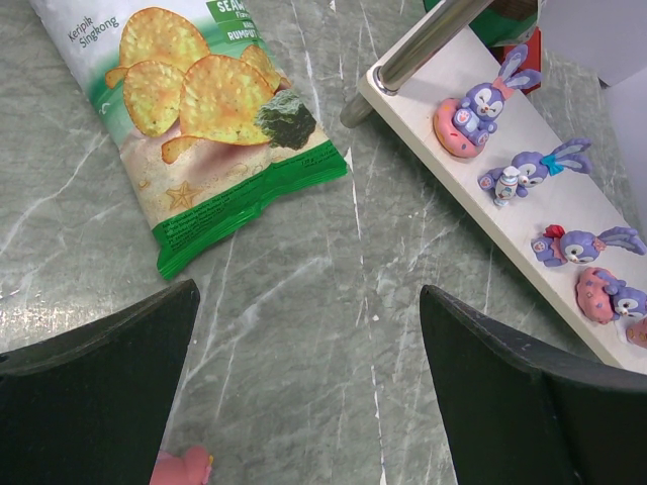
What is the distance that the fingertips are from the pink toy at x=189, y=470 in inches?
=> Around 6.1 inches.
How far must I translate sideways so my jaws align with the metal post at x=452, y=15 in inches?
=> 3.9 inches right.
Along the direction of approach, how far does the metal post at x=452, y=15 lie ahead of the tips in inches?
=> Around 9.2 inches.
